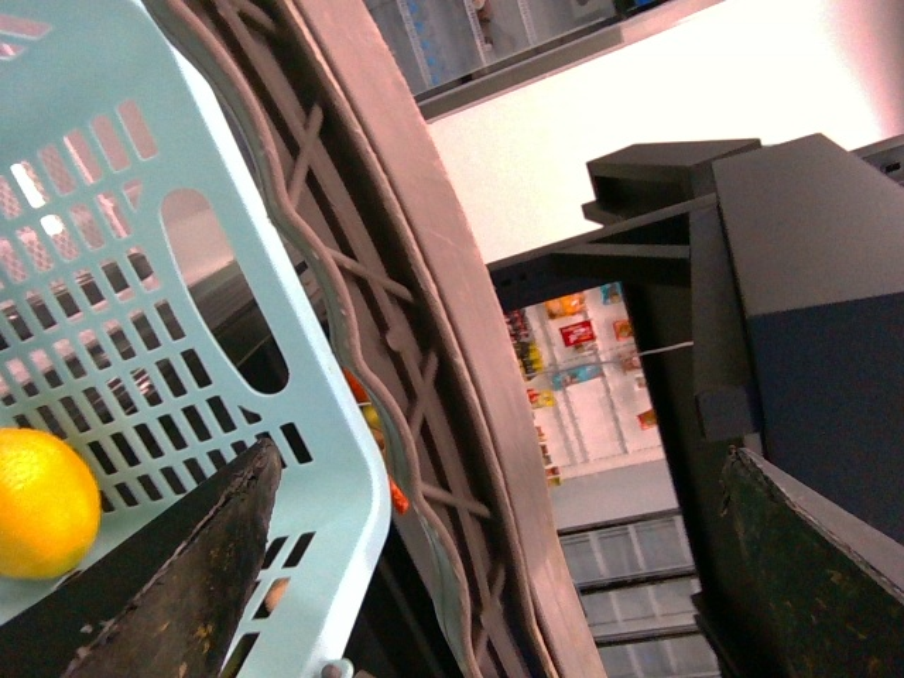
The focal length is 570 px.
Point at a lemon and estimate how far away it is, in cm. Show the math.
Pixel: (44, 502)
Edge pixels: (50, 434), (50, 578)
Size in the image = 578 − 434 = 144 px
Physical size ≈ 7.0 cm
Depth = focal length × physical size / size in the image = 570 × 7.0 / 144 = 27.7 cm
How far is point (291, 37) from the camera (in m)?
0.068
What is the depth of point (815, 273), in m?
0.285
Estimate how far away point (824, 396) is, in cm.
26.9
